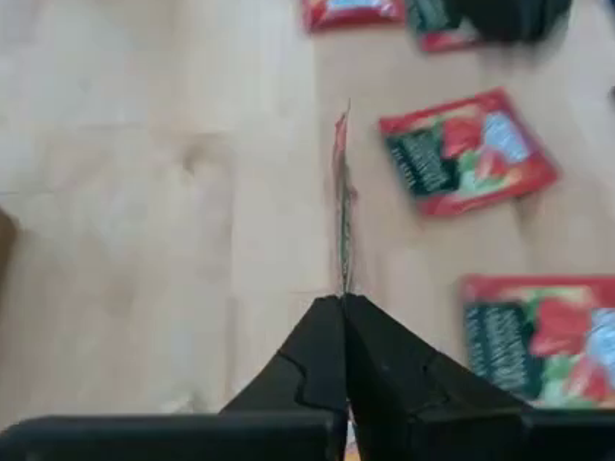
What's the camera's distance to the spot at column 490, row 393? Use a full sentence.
The camera sees the spot at column 490, row 393 at a depth of 0.06 m.

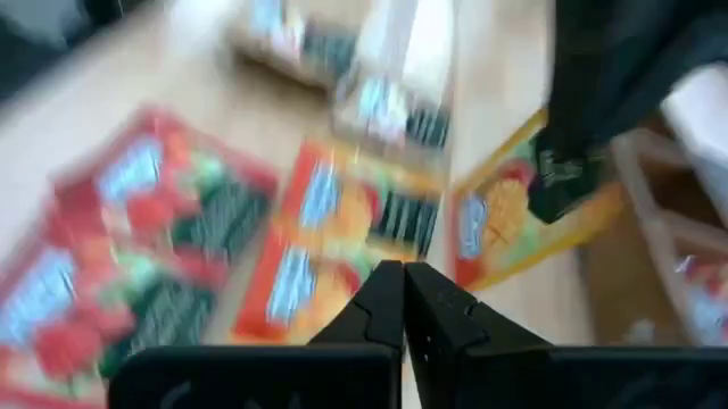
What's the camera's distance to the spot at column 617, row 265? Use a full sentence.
The camera sees the spot at column 617, row 265 at a depth of 0.21 m.

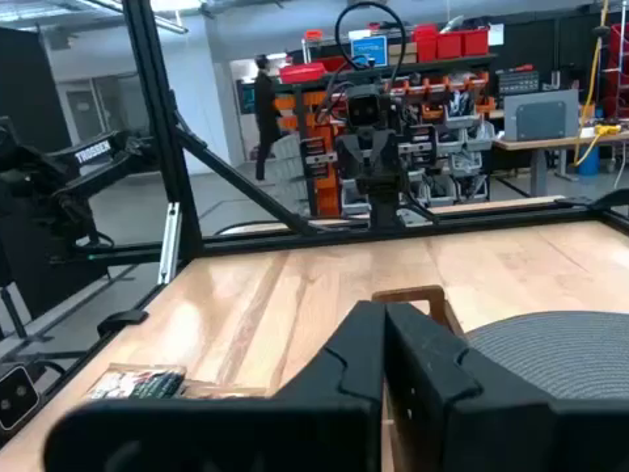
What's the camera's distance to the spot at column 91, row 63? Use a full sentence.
The camera sees the spot at column 91, row 63 at a depth of 4.53 m.

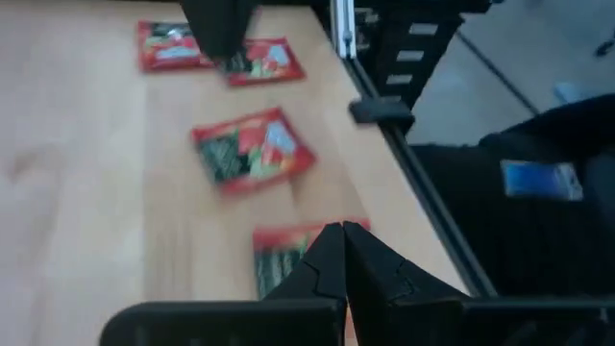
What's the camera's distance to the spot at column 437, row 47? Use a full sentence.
The camera sees the spot at column 437, row 47 at a depth of 0.48 m.

